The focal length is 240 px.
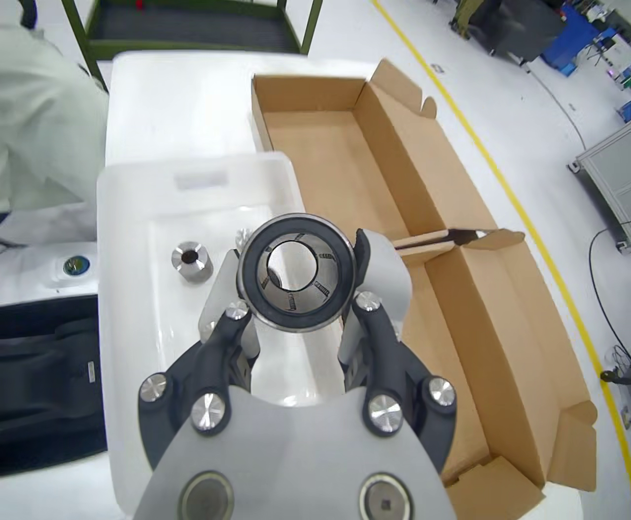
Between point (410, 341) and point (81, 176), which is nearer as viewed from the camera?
point (410, 341)

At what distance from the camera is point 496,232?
320 mm

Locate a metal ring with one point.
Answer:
(297, 280)

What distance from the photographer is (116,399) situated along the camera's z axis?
16.7 centimetres

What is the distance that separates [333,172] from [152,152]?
11.38 inches

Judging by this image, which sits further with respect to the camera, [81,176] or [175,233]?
[81,176]

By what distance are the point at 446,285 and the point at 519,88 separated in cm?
336.6

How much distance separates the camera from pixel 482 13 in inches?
93.72

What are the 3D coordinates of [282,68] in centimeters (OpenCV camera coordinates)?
(-5.6, -38.7, 48.4)

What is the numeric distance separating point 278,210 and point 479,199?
45.2cm

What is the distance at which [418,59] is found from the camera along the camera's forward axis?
1.878 metres

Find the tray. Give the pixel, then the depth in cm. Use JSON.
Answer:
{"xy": [196, 168], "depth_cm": 26.1}

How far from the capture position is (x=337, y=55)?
1.575 metres

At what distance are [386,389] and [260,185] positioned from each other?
30.1cm

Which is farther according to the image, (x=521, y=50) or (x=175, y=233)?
(x=521, y=50)

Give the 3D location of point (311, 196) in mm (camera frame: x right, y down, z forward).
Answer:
(4, -89, 385)

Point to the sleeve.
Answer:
(315, 290)

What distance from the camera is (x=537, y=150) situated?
1875mm

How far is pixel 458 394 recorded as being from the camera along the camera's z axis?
32.1cm

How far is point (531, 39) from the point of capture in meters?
2.320
